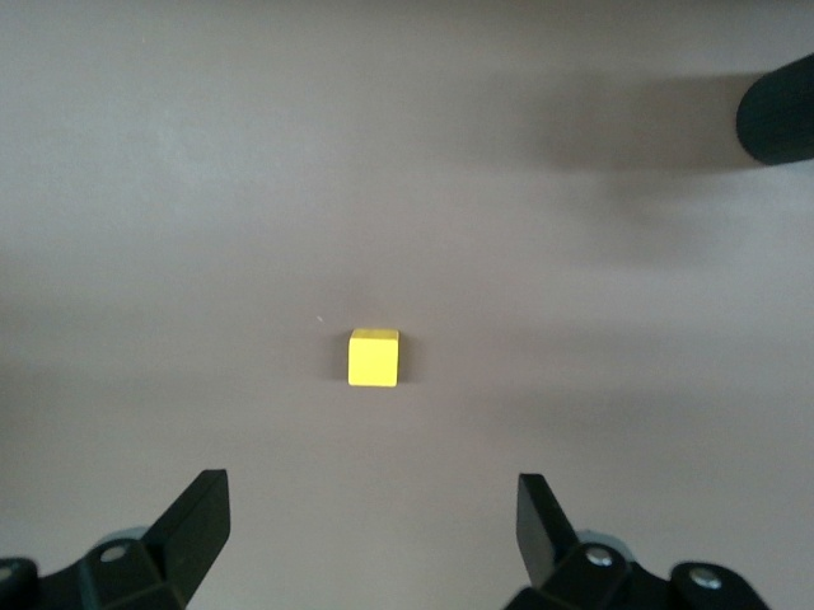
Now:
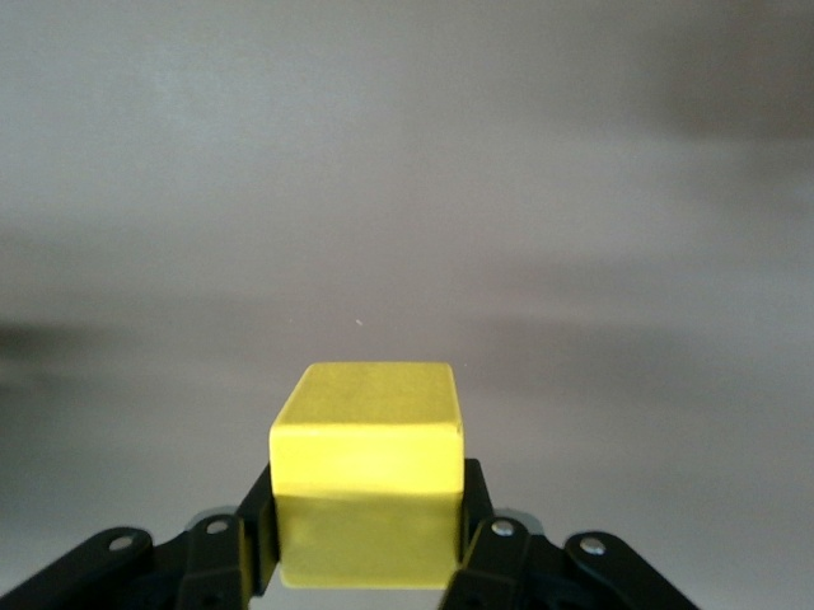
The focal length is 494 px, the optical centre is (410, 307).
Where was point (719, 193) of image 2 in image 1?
[589, 210]
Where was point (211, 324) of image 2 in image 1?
[199, 326]
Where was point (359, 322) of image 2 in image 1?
[320, 319]
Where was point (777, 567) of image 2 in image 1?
[671, 513]
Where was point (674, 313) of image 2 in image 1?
[567, 303]
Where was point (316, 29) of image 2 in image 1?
[283, 96]
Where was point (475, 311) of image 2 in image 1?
[412, 308]
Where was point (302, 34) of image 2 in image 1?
[272, 100]
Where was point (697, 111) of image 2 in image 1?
[567, 151]
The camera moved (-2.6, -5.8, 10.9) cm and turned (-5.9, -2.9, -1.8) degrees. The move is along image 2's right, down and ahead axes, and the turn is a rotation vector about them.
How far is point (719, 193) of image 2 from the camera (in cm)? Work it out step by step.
In image 1: (589, 210)
Lens distortion: small
Without the rotation = (589, 210) rotated by (5.9, 2.9, 1.8) degrees = (627, 160)
Parallax in x = 627 − 719 = -92 px
Pixels from centre = 627 − 410 = 217 px
Depth = (focal length × move right − pixels from centre × move ahead) / parallax = (494 × (-2.6) − 217 × 10.9) / (-92) = (-1284.4 − 2365.3) / (-92) = -3649.7 / (-92) = 39.7 cm
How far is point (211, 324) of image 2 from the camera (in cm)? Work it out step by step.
In image 1: (199, 326)
Lens distortion: small
Without the rotation = (199, 326) rotated by (5.9, 2.9, 1.8) degrees = (228, 269)
Parallax in y = 269 − 324 = -55 px
Pixels from centre = 269 − 307 = -38 px
Depth = (focal length × move down − pixels from centre × move ahead) / parallax = (494 × (-5.8) − (-38) × 10.9) / (-55) = (-2865.2 − (-414.2)) / (-55) = -2451 / (-55) = 44.6 cm
